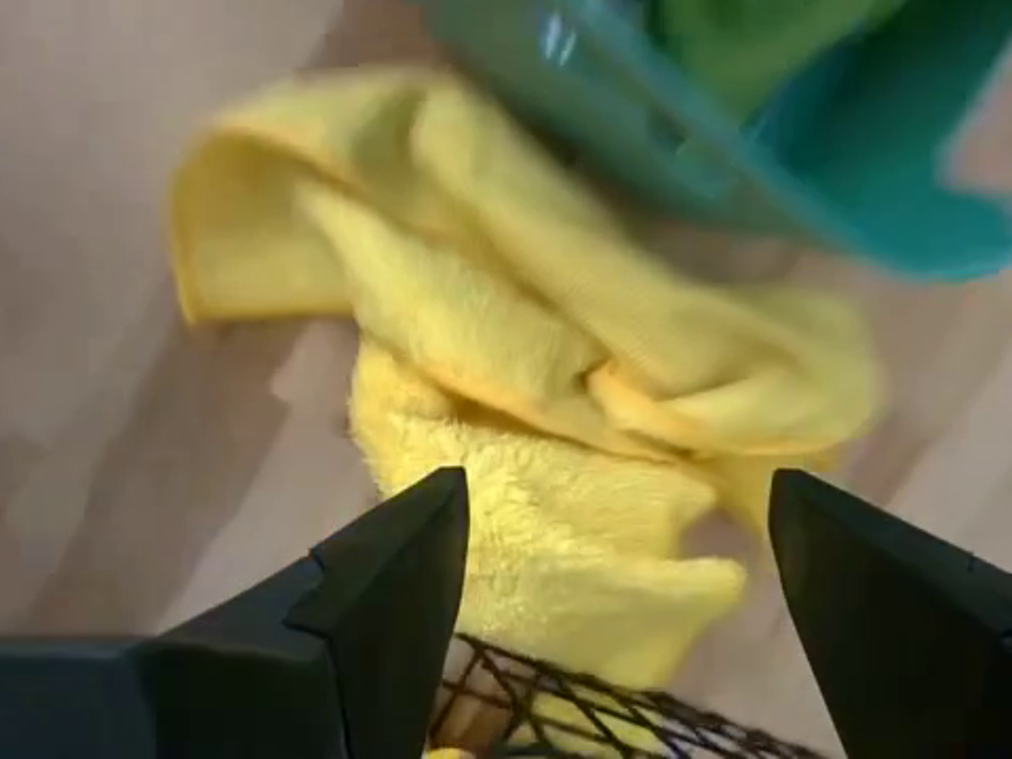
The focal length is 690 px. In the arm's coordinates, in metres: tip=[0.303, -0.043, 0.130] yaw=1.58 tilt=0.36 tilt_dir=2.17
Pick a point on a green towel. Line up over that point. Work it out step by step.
Green towel: at (741, 43)
Spot straight below the gripper: (503, 403)
Error right in the picture ≈ 0.089 m
Error up in the picture ≈ 0.116 m
Picture right, in the arm's axes = (cos(yaw), sin(yaw)) = (cos(1.58), sin(1.58)) = (-0.009, 1.000)
Picture up, in the arm's axes = (-sin(yaw), cos(yaw)) = (-1.000, -0.009)
Move = error right × picture right + error up × picture up = 0.089 × (-0.009, 1.000) + 0.116 × (-1.000, -0.009) = (-0.117, 0.088) m
Target = tip + move = (0.303, -0.043) + (-0.117, 0.088) = (0.186, 0.045) m
Length of the move = √((-0.117)² + 0.088²) = 0.146 m
Lined up to begin with (within 0.02 m)? 0.146 ≥ 0.02, so no
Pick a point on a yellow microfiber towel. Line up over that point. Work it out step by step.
Yellow microfiber towel: at (618, 386)
Spot straight below the gripper: (503, 403)
Error right in the picture ≈ 0.036 m
Error up in the picture ≈ 0.004 m
Picture right, in the arm's axes = (cos(yaw), sin(yaw)) = (cos(1.58), sin(1.58)) = (-0.009, 1.000)
Picture up, in the arm's axes = (-sin(yaw), cos(yaw)) = (-1.000, -0.009)
Move = error right × picture right + error up × picture up = 0.036 × (-0.009, 1.000) + 0.004 × (-1.000, -0.009) = (-0.004, 0.036) m
Target = tip + move = (0.303, -0.043) + (-0.004, 0.036) = (0.299, -0.007) m
Length of the move = √((-0.004)² + 0.036²) = 0.036 m
Lined up to begin with (within 0.02 m)? 0.036 ≥ 0.02, so no
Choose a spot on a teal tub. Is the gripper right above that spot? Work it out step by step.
Teal tub: at (821, 176)
Spot straight below the gripper: (503, 403)
Error right in the picture ≈ 0.129 m
Error up in the picture ≈ 0.075 m
Picture right, in the arm's axes = (cos(yaw), sin(yaw)) = (cos(1.58), sin(1.58)) = (-0.009, 1.000)
Picture up, in the arm's axes = (-sin(yaw), cos(yaw)) = (-1.000, -0.009)
Move = error right × picture right + error up × picture up = 0.129 × (-0.009, 1.000) + 0.075 × (-1.000, -0.009) = (-0.076, 0.128) m
Target = tip + move = (0.303, -0.043) + (-0.076, 0.128) = (0.227, 0.085) m
Length of the move = √((-0.076)² + 0.128²) = 0.149 m
Lined up (within 0.02 m)? 0.149 ≥ 0.02, so no
